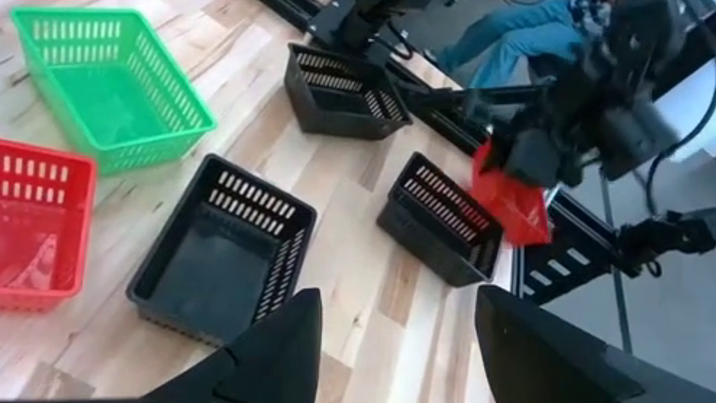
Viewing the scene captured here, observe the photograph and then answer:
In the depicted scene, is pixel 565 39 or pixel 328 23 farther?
pixel 565 39

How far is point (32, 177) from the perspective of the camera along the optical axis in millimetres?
344

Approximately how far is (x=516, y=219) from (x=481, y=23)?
2.482m

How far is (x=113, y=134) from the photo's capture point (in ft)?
1.434

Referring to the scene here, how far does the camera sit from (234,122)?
532mm

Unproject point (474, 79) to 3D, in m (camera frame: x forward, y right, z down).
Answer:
(2.939, 0.718, -0.752)

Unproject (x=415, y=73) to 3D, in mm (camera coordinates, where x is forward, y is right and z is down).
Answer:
(838, 100, -224)

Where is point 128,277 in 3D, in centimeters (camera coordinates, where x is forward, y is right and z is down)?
(36.9, -18.3, 6.1)

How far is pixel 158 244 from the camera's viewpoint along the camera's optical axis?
344 mm

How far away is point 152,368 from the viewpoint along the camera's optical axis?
0.339m

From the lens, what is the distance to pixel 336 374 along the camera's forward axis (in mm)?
418

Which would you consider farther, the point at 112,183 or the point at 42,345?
the point at 112,183

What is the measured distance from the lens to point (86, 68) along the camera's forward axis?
46.2 centimetres

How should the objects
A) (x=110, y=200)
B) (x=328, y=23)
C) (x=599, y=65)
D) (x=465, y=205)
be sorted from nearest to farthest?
(x=110, y=200)
(x=599, y=65)
(x=465, y=205)
(x=328, y=23)

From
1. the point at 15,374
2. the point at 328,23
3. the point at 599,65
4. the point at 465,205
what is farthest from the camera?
the point at 328,23

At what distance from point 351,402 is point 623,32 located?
1.431 ft

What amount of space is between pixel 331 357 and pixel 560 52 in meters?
2.623

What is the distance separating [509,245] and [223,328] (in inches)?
18.07

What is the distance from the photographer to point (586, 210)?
874 millimetres

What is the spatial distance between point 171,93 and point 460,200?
364mm

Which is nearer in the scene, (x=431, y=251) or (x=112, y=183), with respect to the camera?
(x=112, y=183)

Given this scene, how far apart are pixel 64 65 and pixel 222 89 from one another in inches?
6.31

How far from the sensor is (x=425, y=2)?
65.5cm
